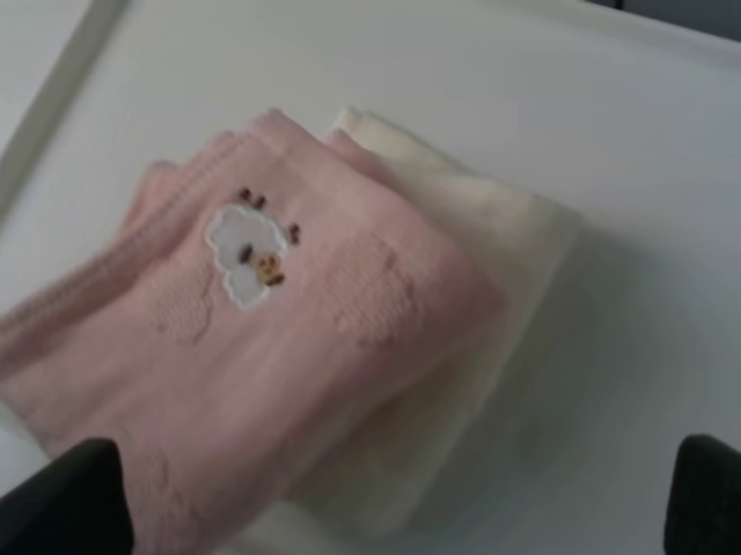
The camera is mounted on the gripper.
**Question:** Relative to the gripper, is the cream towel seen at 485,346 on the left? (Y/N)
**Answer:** N

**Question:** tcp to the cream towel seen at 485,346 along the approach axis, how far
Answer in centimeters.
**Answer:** around 13.2 cm

